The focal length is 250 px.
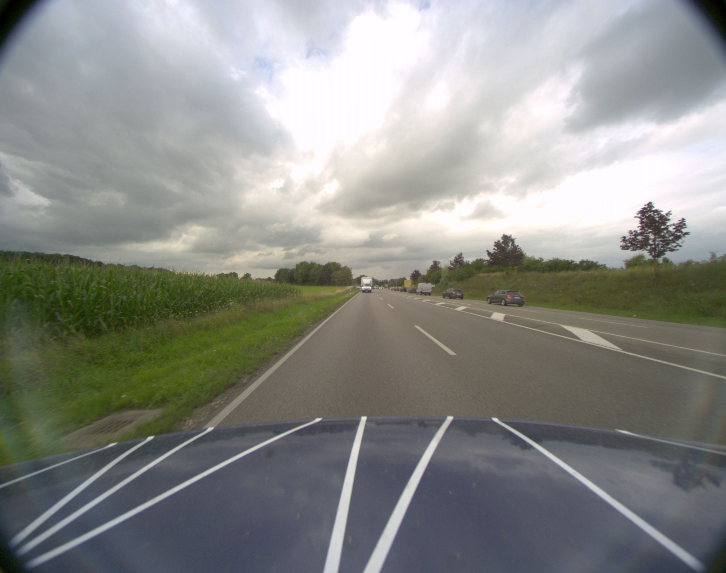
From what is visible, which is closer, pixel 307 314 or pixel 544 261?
pixel 307 314

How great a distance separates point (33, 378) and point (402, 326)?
922 centimetres

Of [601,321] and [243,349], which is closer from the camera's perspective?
[243,349]

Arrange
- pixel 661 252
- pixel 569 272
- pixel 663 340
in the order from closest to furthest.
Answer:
1. pixel 663 340
2. pixel 661 252
3. pixel 569 272

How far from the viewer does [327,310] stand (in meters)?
16.2

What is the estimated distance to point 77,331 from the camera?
600cm

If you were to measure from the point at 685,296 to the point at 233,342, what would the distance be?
2349 cm

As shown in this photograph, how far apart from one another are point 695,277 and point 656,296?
235 centimetres

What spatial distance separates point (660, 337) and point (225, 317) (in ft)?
51.2

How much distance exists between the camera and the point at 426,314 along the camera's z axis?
14200 millimetres

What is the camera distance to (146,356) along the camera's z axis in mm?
5968

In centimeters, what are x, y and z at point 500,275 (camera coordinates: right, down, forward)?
(2389, -249, 4486)

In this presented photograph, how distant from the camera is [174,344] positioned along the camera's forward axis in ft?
23.4

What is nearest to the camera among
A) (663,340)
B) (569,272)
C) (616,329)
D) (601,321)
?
(663,340)

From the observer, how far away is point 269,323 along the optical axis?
470 inches

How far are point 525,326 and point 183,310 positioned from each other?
42.6 ft

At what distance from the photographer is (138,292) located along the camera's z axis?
334 inches

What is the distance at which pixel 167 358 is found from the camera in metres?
6.10

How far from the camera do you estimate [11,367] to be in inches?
173

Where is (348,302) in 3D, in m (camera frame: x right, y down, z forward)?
(-1.52, 1.28, 24.82)

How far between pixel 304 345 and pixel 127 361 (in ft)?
12.7

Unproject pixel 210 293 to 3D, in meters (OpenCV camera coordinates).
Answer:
(-6.48, 0.17, 10.71)
